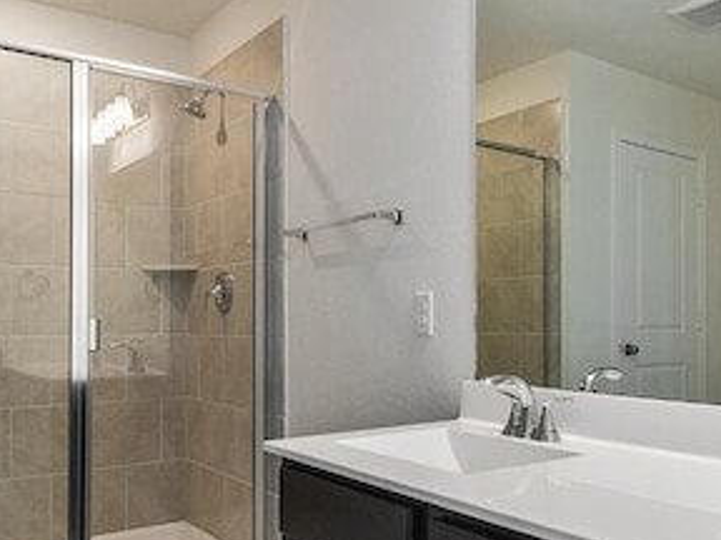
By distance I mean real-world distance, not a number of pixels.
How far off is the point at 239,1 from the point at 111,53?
0.72m

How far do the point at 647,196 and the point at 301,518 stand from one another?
950 mm

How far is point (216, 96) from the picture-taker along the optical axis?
122 inches

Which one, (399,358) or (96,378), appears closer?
(399,358)

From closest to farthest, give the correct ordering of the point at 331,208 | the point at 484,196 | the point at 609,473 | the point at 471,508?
the point at 471,508
the point at 609,473
the point at 484,196
the point at 331,208

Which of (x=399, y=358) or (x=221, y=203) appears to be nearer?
(x=399, y=358)

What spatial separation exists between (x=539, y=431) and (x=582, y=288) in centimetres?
34

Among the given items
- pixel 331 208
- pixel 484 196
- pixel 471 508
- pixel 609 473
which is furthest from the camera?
pixel 331 208

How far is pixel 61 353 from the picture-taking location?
2814mm

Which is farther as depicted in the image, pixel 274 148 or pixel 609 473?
pixel 274 148

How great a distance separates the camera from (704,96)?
1.44 m

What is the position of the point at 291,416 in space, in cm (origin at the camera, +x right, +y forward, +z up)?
(-24, 292, -55)

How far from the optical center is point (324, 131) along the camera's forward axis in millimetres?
2770

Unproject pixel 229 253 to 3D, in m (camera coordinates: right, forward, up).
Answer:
(-0.47, 3.07, 0.05)

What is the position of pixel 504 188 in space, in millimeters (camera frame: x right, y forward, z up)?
(366, 1941, 200)

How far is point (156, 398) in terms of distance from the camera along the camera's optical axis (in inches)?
119

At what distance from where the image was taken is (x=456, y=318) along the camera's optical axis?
2.07m

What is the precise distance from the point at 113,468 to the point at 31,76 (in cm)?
135

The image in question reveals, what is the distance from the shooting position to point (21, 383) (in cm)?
294

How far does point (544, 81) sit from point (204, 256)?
1664 millimetres

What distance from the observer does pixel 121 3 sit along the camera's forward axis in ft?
11.9

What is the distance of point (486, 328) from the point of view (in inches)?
77.8

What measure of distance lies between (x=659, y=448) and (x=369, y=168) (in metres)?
1.35
